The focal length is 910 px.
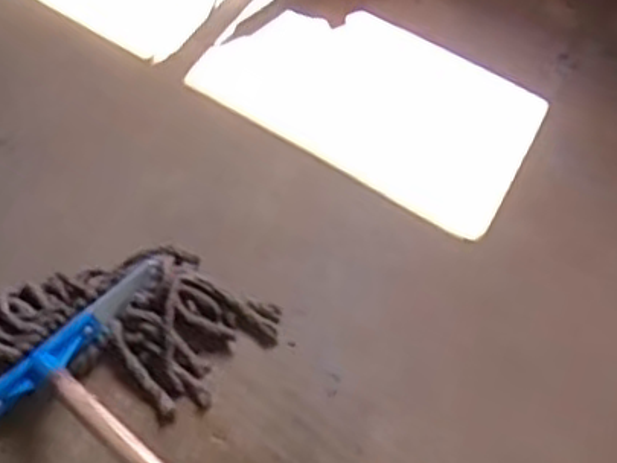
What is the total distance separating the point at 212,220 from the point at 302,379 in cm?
28.6

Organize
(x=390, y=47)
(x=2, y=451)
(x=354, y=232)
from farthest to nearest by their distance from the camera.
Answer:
(x=390, y=47)
(x=354, y=232)
(x=2, y=451)

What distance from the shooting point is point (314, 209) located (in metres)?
1.318

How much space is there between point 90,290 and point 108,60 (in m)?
0.457

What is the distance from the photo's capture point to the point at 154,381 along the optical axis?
1181mm

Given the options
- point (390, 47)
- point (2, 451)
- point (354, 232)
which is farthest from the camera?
point (390, 47)

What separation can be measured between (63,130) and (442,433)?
74.1 cm

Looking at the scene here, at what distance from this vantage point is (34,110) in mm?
1448

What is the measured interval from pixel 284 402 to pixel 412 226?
0.321m

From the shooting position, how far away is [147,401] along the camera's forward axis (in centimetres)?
117.7

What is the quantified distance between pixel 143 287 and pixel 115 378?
123mm

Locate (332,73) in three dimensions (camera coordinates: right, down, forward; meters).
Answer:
(0.044, -0.286, 1.631)

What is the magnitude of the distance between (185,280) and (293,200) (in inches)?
8.18

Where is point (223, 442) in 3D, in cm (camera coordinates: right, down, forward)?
(-10.6, 26.0, 116.4)

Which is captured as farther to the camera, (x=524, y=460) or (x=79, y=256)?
(x=79, y=256)

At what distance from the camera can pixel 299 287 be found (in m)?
1.256

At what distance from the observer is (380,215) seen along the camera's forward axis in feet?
4.339

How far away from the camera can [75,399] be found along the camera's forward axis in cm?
102.4

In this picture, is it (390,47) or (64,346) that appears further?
(390,47)

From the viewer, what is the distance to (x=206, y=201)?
1357 millimetres

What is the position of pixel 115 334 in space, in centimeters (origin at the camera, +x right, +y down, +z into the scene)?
(-24.9, 13.1, 119.6)

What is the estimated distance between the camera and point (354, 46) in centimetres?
162.0

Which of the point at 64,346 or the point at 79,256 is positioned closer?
the point at 64,346
